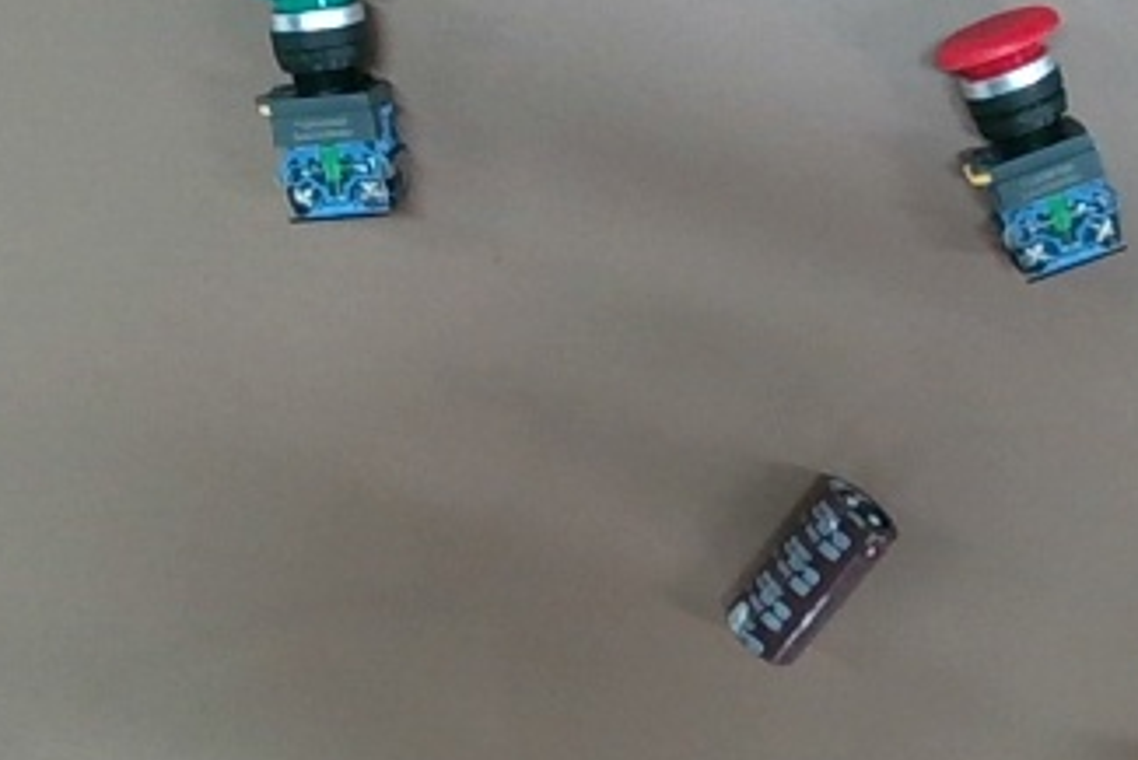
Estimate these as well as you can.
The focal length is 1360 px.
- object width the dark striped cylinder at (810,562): 3 cm
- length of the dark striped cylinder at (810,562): 7 cm
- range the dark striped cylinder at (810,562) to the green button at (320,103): 22 cm
